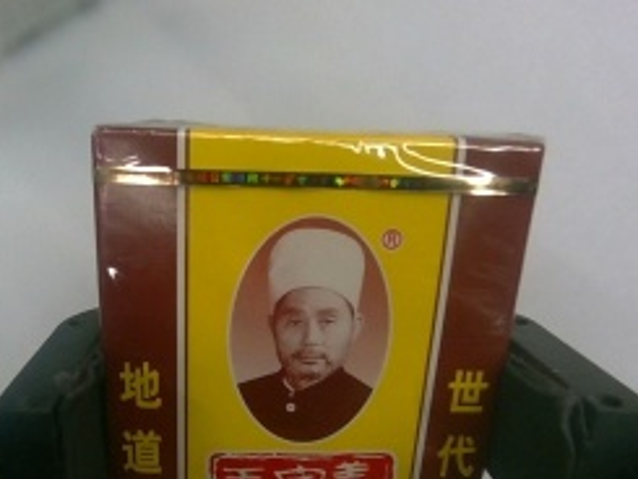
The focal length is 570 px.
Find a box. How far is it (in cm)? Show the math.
Pixel: (308, 253)
Opposite edges: (108, 374), (496, 374)
Size in pixels = 496 − 108 = 388 px
Real size ≈ 5.6 cm
Distance from the camera = focal length × real size ÷ size in pixels = 570 × 5.6 ÷ 388 = 8.2 cm
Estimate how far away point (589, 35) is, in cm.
20.4
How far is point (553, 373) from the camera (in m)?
0.07
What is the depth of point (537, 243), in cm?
17.6
